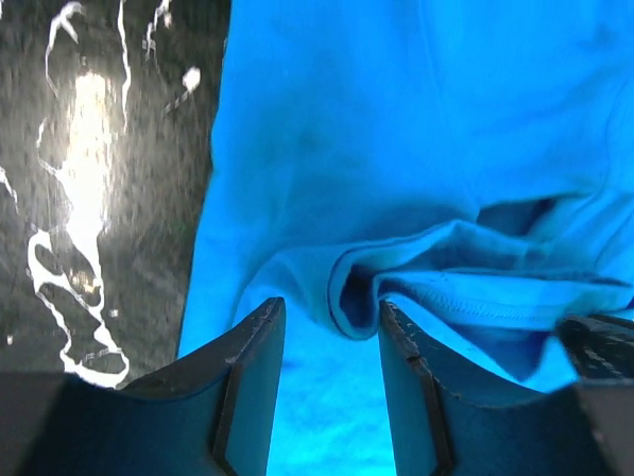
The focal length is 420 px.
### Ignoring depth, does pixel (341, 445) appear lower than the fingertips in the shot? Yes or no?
yes

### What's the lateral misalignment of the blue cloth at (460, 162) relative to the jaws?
right 5.1 centimeters

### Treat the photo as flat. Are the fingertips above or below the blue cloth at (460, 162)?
below

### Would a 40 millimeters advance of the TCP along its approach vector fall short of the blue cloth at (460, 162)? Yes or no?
yes

